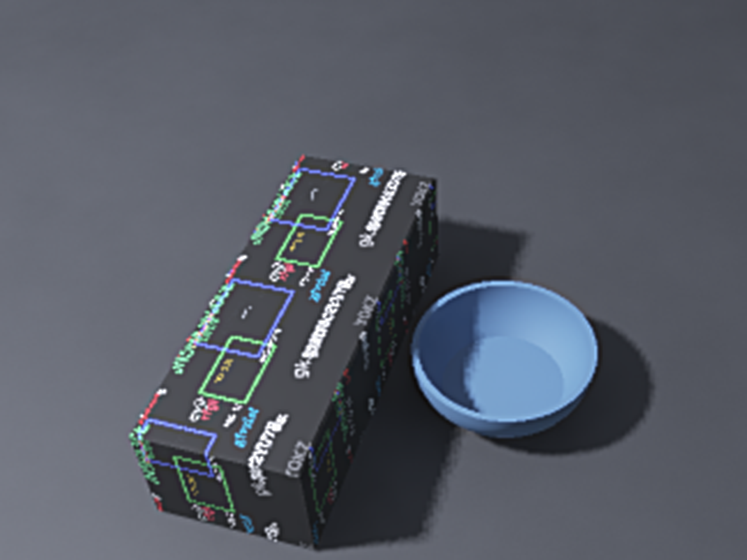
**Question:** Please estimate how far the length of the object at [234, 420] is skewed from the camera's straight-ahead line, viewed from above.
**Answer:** 23 deg

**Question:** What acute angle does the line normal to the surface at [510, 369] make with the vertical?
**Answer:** 0 deg

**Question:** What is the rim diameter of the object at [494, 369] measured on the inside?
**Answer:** 4.9cm

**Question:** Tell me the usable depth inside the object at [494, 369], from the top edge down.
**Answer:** 1.6cm

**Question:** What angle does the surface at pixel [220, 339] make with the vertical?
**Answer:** 90 deg

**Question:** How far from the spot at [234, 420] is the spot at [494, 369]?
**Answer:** 8.4cm

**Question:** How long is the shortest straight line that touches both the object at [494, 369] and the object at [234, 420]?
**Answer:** 0.8cm

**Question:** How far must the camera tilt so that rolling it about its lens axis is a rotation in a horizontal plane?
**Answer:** 45 deg

